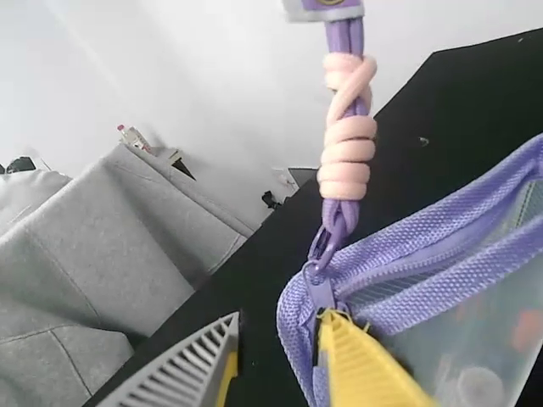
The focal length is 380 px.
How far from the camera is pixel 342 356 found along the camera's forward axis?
0.325 ft

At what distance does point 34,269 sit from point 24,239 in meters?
0.050

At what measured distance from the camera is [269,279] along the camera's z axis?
0.445 metres

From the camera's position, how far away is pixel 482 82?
45.7 cm

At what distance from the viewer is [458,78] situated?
487mm

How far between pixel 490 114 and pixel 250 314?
33.8cm

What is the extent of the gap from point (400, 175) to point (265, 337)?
230mm

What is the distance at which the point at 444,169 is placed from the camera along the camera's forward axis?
405mm

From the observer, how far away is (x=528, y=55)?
44.1 cm

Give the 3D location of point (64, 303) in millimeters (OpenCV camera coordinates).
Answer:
(-331, 173, 648)

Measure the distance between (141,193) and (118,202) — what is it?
44 millimetres

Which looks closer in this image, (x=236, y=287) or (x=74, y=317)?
(x=236, y=287)

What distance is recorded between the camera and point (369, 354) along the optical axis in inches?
3.72

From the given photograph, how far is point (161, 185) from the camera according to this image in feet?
2.432

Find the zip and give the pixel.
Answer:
[424, 259]

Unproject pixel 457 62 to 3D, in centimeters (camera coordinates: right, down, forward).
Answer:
(25.6, -18.0, 50.9)

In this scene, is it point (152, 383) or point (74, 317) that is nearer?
point (152, 383)
